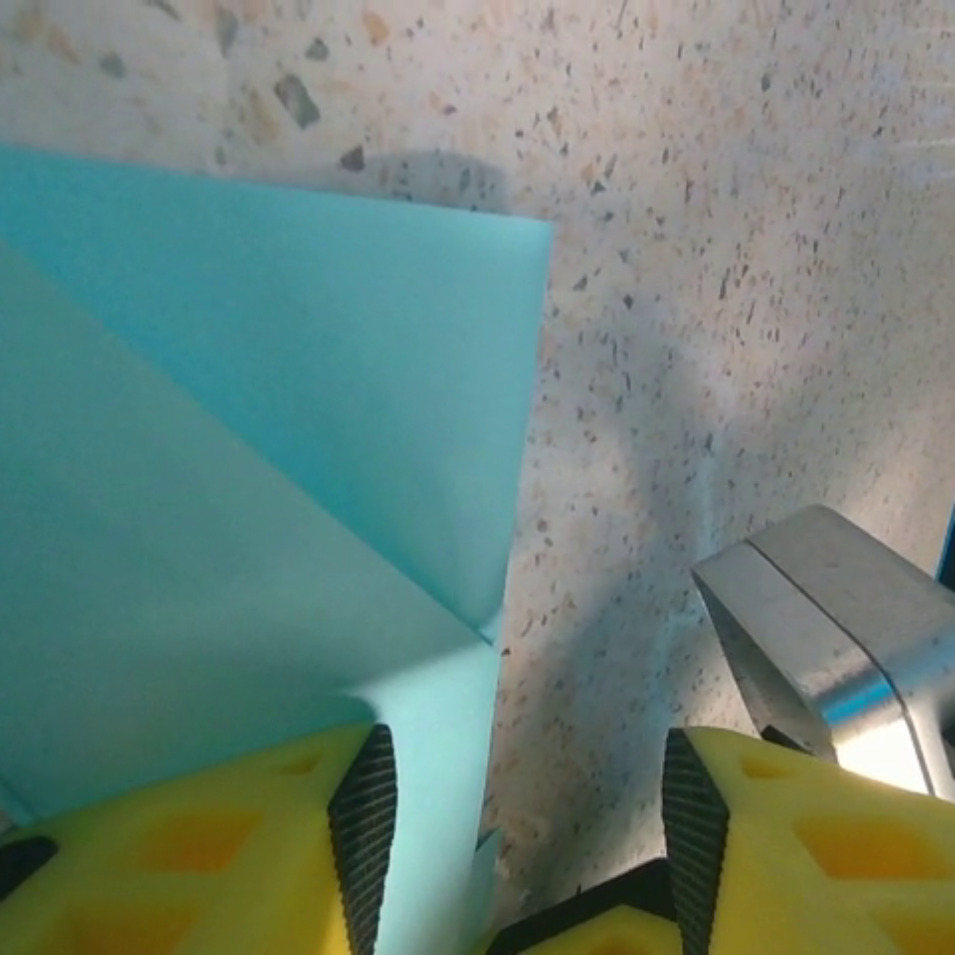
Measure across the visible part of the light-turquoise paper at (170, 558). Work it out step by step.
Actual span ≈ 5.5 cm
Edge pixels: (143, 782), (216, 181)
Span in pixels = √((216 - 143)² + (782 - 181)²) = 605 px
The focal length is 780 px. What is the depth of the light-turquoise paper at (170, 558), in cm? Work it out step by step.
Depth = focal length · actual span / span in pixels = 780 · 5.5 / 605 = 7.1 cm
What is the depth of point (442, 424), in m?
0.09
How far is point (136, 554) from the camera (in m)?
0.07
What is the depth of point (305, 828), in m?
0.07
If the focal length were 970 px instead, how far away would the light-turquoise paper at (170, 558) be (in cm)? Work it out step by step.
Depth = focal length · actual span / span in pixels = 970 · 5.5 / 605 = 8.8 cm
